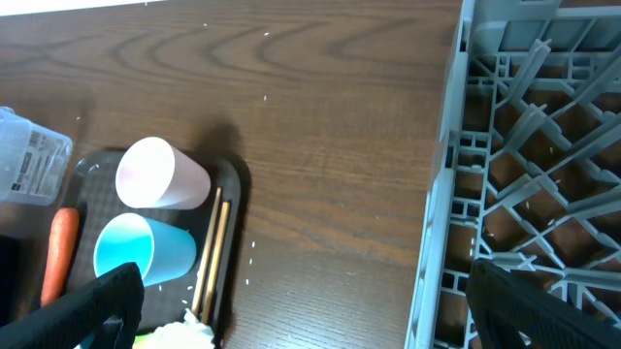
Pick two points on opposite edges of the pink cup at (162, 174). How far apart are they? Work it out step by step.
Physical size ≈ 7.1 cm
Edge pixels: (162, 207), (164, 140)
Apparent size = √((164 - 162)² + (207 - 140)²) = 67 px
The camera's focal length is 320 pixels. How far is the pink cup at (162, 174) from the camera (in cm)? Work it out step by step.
Distance from the camera = focal length · physical size / apparent size = 320 · 7.1 / 67 = 33.9 cm
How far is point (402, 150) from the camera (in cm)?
33.8
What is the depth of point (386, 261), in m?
0.315
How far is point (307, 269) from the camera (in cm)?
33.8
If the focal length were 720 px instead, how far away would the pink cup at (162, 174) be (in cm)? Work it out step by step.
Distance from the camera = focal length · physical size / apparent size = 720 · 7.1 / 67 = 76.3 cm
